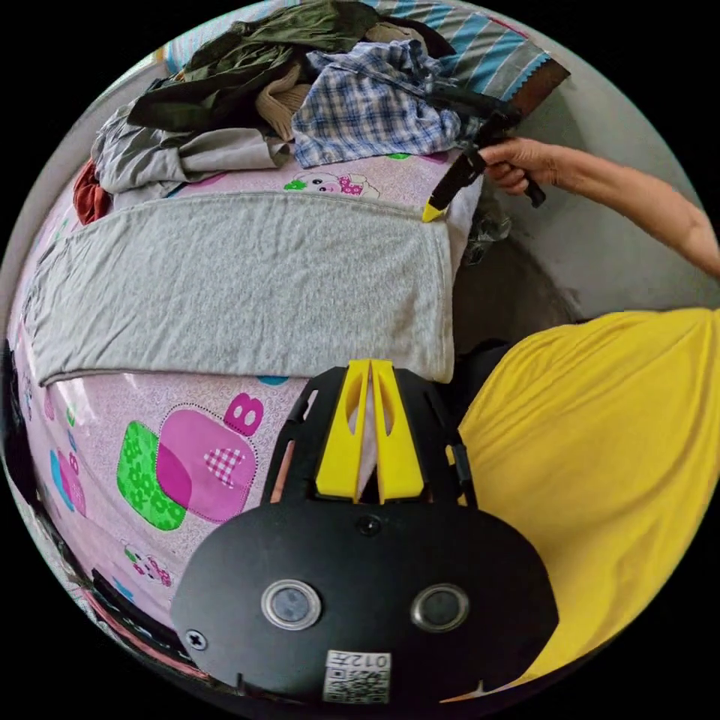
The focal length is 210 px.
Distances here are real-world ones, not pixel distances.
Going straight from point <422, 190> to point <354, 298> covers 12.7 inches.
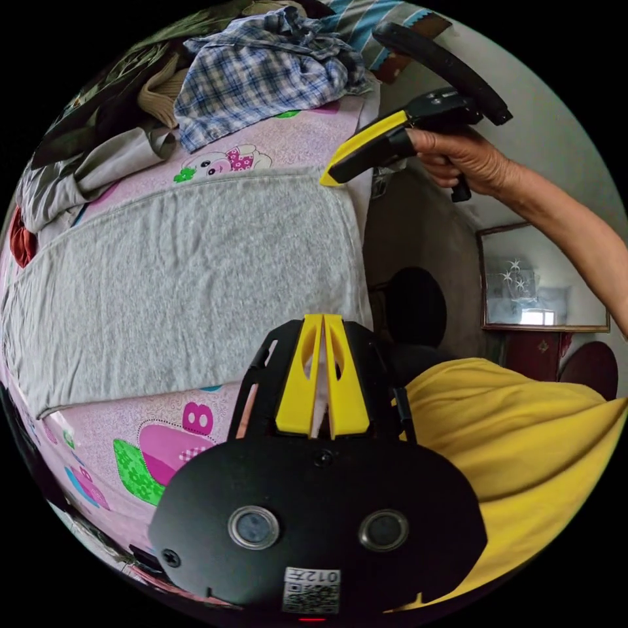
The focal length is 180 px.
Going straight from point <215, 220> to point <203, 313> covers 5.5 inches.
